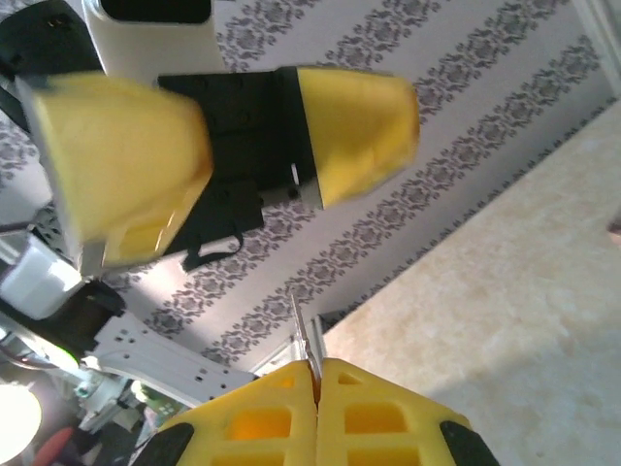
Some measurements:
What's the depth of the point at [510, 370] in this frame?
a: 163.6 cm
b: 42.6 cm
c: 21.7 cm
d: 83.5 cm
b

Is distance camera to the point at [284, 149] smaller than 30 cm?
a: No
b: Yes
b

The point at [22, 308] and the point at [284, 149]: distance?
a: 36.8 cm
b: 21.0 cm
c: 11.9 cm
a

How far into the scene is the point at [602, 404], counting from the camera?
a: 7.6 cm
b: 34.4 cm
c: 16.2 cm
b

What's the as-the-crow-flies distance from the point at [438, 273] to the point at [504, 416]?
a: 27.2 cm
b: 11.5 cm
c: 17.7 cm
a

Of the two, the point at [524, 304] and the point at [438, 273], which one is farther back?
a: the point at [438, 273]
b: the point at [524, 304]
a

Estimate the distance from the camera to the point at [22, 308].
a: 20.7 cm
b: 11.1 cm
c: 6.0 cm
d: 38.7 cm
d

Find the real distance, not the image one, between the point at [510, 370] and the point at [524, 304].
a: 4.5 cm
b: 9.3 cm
b

